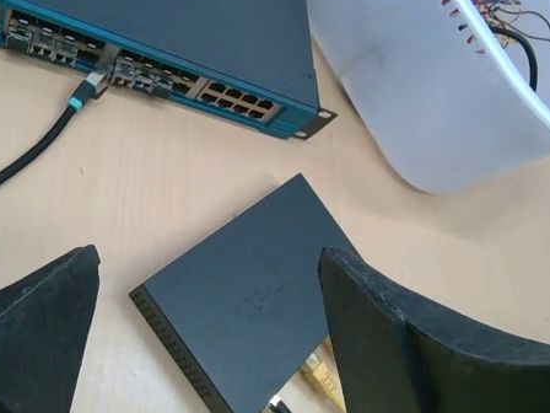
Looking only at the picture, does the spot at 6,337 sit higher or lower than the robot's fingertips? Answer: The spot at 6,337 is lower in the picture.
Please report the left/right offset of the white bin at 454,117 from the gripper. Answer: It's 18.8cm right.
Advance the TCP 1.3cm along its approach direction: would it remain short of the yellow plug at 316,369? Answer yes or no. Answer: yes
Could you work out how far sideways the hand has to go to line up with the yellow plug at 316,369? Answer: Something like 6.3cm right.
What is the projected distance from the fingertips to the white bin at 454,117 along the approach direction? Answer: Roughly 21.2cm.
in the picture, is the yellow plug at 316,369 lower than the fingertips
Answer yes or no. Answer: Yes.
